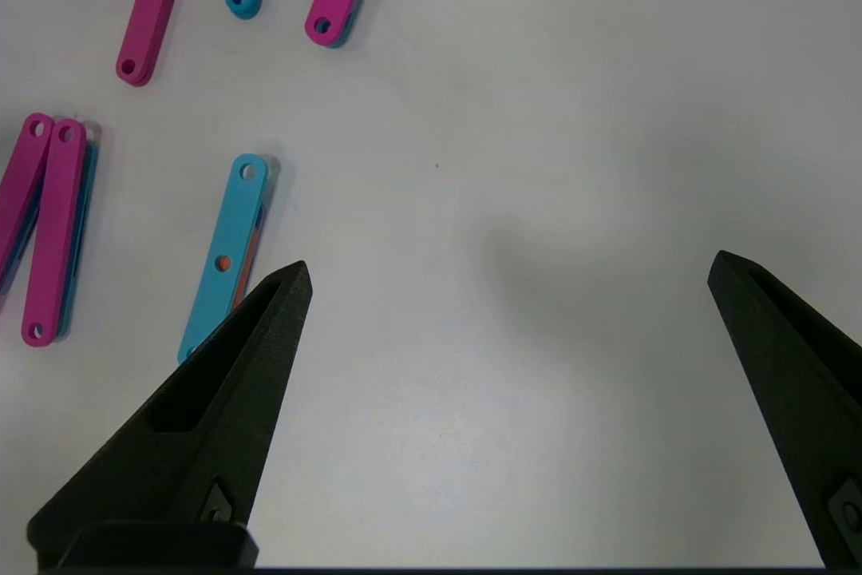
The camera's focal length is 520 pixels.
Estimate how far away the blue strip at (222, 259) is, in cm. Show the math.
Real size ≈ 2.1 cm
Opposite edges: (206, 255), (243, 266)
Apparent size = √((243 - 206)² + (266 - 255)²) = 39 px
Distance from the camera = focal length × real size / apparent size = 520 × 2.1 / 39 = 28.0 cm
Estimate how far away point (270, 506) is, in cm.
26.8
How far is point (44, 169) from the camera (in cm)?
29.8
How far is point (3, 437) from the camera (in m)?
0.297
